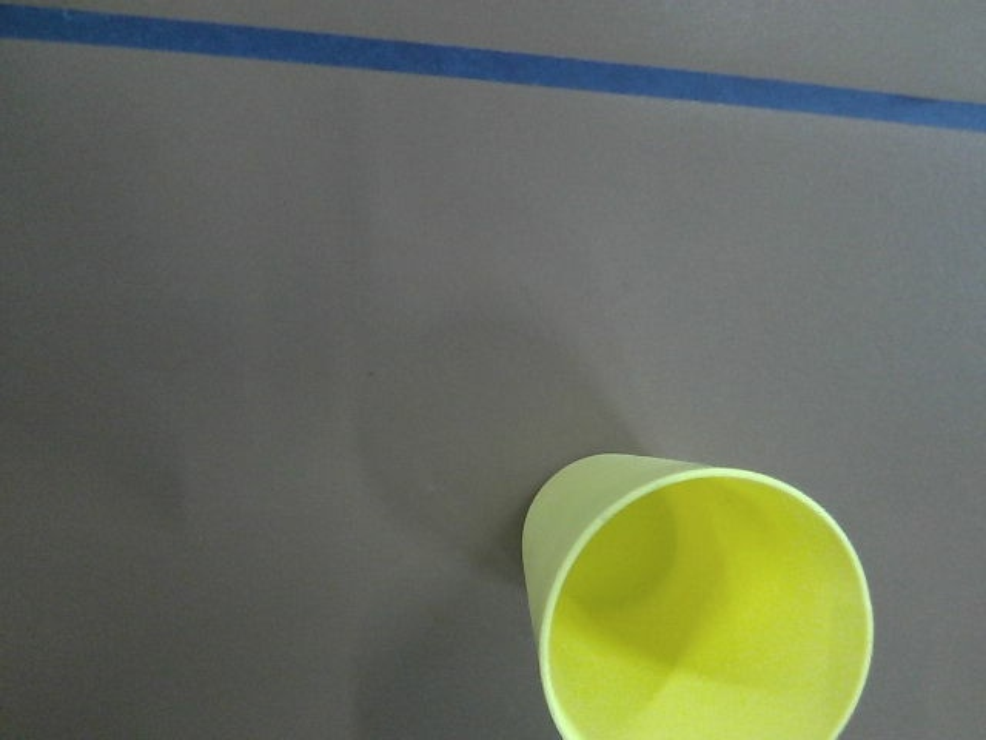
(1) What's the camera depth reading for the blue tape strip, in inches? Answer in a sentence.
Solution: I'd estimate 9.3 in.
